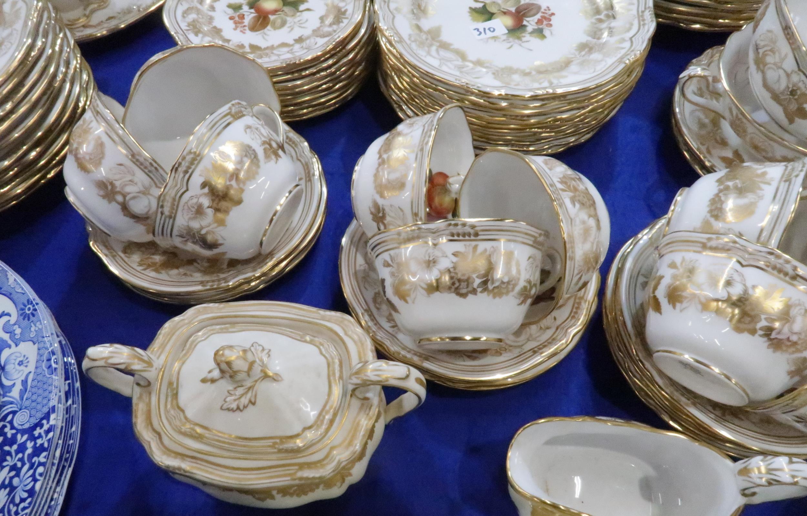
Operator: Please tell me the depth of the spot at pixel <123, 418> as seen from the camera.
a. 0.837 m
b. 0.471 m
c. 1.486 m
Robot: b
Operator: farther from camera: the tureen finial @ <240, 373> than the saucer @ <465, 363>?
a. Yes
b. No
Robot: b
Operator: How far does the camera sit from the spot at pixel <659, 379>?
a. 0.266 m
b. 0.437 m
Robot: b
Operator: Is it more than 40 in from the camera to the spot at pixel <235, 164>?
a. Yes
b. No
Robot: b
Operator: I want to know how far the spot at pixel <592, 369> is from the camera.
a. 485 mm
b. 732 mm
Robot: a
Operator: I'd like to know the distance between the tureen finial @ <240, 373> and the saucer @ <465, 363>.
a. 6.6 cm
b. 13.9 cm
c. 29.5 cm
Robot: b
